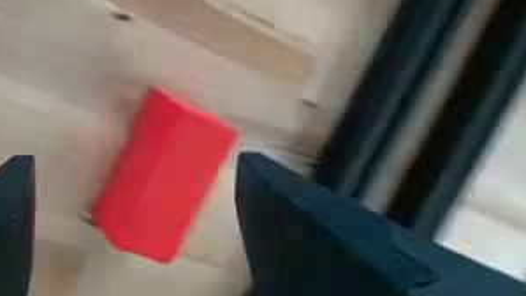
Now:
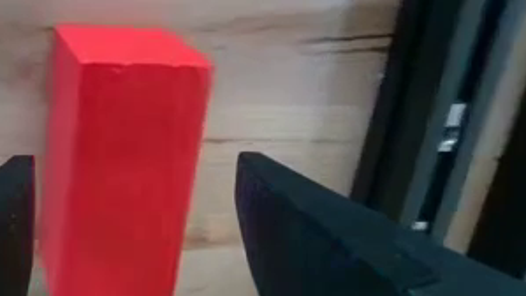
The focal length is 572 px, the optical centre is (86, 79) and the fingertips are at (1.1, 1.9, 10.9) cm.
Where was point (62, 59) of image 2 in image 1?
[152, 104]
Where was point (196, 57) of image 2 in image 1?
[227, 125]
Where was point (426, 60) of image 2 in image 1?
[336, 173]
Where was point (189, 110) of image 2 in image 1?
[217, 151]
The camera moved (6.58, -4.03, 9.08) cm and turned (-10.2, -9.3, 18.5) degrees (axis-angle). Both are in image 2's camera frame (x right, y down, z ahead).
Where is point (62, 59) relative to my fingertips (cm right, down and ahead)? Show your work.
Same point in image 1: (152, 104)
Lens distortion: small
With the camera's turn undone = (152, 104) rotated by (10.2, 9.3, -18.5) degrees = (237, -36)
Disparity in x = 237 - 62 = 175 px
Pixels from centre = 237 - 86 = 151 px
Depth = (focal length * move right - pixels from centre * move ahead) / disparity = (572 * 6.58 - 151 * 9.08) / 175 = (3763.76 - 1371.08) / 175 = 2392.68 / 175 = 13.7 cm
Right of the camera = (x - centre x) * depth / focal length = (62 - 86) * 13.7 / 572 = -0.6 cm
Down from the camera = (y - centre y) * depth / focal length = (59 - 79) * 13.7 / 572 = -0.5 cm
Offset = (right, down, depth) - fingertips = (-0.6, -0.5, 13.7) - (1.1, 1.9, 10.9) = (-1.7, -2.4, 2.8) cm
Between the fingers? no
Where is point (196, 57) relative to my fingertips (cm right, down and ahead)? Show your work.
Same point in image 1: (227, 125)
Lens distortion: small
With the camera's turn undone = (227, 125) rotated by (10.2, 9.3, -18.5) degrees = (322, -42)
Disparity in x = 322 - 196 = 126 px
Pixels from centre = 322 - 86 = 236 px
Depth = (focal length * move right - pixels from centre * move ahead) / disparity = (572 * 6.58 - 236 * 9.08) / 126 = (3763.76 - 2142.88) / 126 = 1620.88 / 126 = 12.9 cm
Right of the camera = (x - centre x) * depth / focal length = (196 - 86) * 12.9 / 572 = 2.5 cm
Down from the camera = (y - centre y) * depth / focal length = (57 - 79) * 12.9 / 572 = -0.5 cm
Offset = (right, down, depth) - fingertips = (2.5, -0.5, 12.9) - (1.1, 1.9, 10.9) = (1.4, -2.4, 2.0) cm
Between the fingers? no
